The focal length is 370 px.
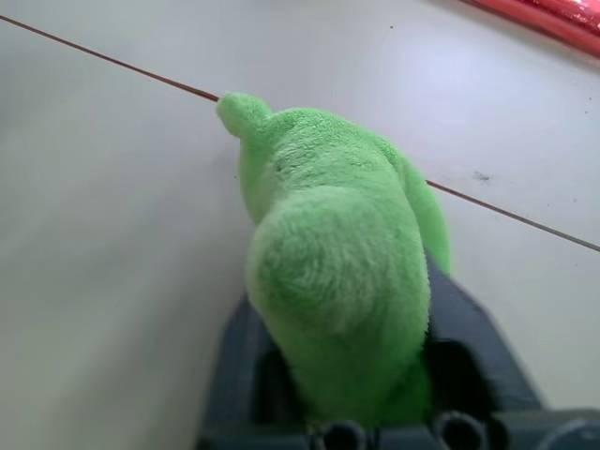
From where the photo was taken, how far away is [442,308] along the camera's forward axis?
6.4cm

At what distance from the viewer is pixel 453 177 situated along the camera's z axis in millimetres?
168

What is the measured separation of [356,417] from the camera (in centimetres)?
6.2

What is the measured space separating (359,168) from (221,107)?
0.05 meters

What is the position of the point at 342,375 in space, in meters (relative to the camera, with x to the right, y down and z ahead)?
(0.008, 0.025, 0.060)

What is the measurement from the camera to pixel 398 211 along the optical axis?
2.52 inches

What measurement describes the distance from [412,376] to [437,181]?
0.12m

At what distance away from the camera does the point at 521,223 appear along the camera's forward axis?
6.33 inches

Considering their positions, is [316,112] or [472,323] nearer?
[472,323]

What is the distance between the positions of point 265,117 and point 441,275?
58 millimetres

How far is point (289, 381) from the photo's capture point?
2.40 inches

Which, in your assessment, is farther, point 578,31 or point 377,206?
point 578,31

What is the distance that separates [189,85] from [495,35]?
0.752 ft

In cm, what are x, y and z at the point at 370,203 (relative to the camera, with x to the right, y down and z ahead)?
(1.3, -0.3, 6.2)

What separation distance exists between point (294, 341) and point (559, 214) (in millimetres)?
167

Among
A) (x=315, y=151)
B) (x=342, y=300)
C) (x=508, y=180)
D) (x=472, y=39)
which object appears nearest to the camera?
(x=342, y=300)

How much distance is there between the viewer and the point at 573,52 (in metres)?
0.28

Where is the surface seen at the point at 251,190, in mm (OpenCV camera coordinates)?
(-11, -9, 96)

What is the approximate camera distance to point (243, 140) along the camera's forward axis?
9.8cm

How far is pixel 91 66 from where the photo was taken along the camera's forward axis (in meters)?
0.16

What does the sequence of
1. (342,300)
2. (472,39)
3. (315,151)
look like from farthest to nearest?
(472,39), (315,151), (342,300)

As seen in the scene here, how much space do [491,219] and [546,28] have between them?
205 millimetres

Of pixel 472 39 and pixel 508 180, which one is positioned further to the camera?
pixel 472 39
